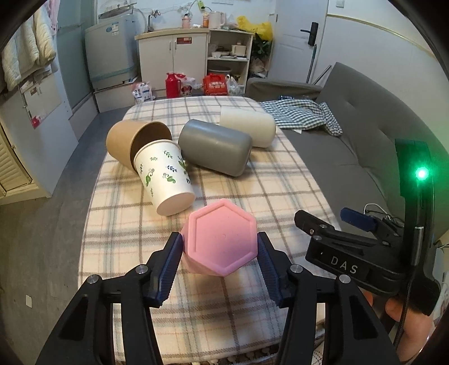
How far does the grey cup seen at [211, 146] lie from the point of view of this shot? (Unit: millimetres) about 237 millimetres
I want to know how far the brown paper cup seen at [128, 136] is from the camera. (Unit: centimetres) about 20.6 centimetres
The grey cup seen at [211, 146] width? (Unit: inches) about 2.6 inches
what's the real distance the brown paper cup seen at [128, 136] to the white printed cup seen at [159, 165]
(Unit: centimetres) about 7.0 centimetres
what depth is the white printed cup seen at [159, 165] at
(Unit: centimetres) about 19.7 centimetres
